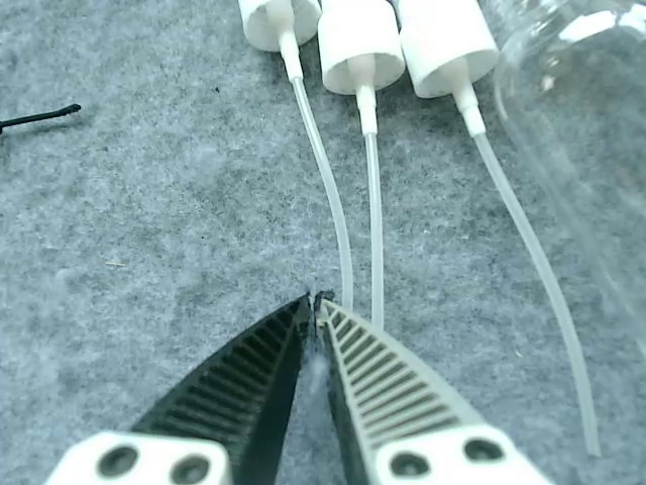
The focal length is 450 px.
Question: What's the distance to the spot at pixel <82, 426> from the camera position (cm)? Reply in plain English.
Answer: The depth of the spot at pixel <82, 426> is 14.9 centimeters.

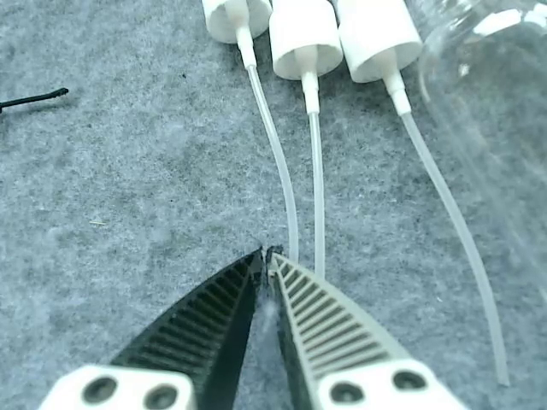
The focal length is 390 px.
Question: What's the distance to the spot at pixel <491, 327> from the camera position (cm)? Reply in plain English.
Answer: The depth of the spot at pixel <491, 327> is 12.3 centimeters.

